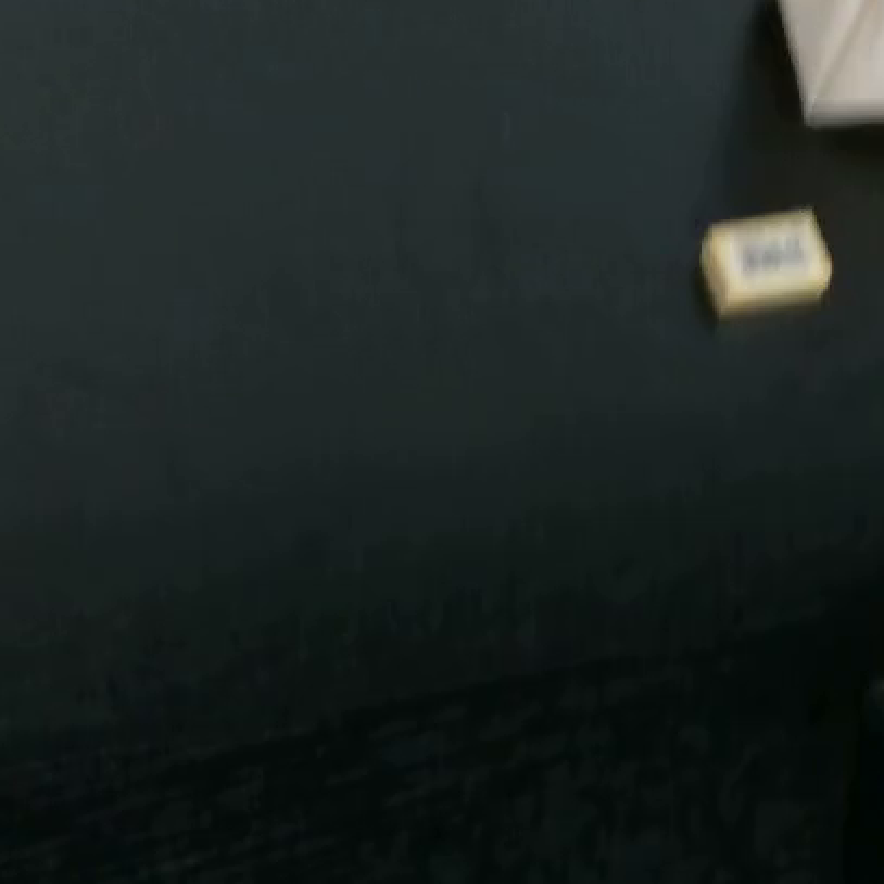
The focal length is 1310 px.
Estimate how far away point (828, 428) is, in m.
0.394
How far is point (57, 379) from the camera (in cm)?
38.6
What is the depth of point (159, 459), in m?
0.379
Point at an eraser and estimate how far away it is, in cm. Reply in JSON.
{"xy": [763, 263], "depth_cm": 40.9}
